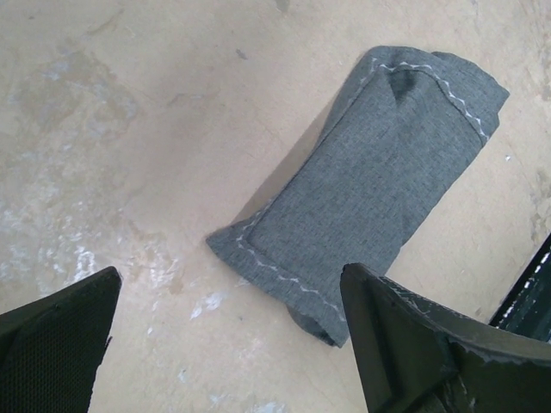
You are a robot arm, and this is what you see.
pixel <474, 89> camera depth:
33.3 cm
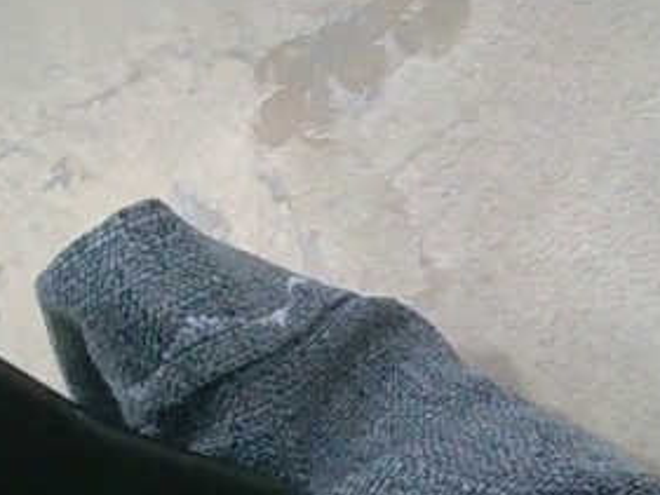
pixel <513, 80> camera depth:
18.0 cm
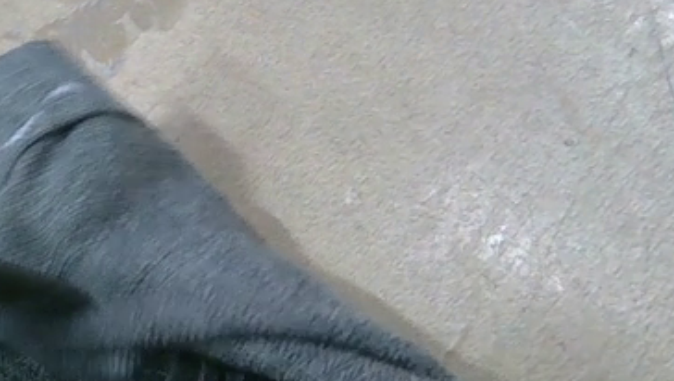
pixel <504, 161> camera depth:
14.0 cm
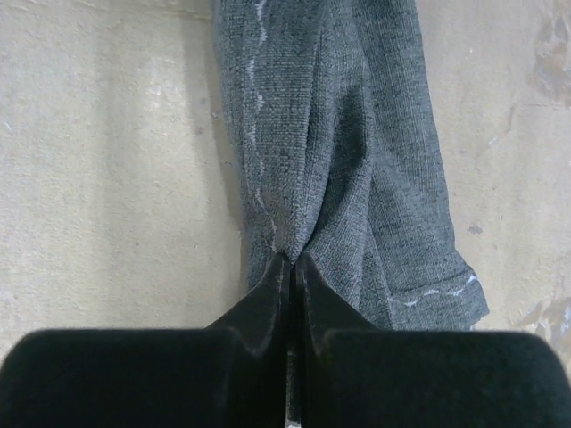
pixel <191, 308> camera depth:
17.2 cm
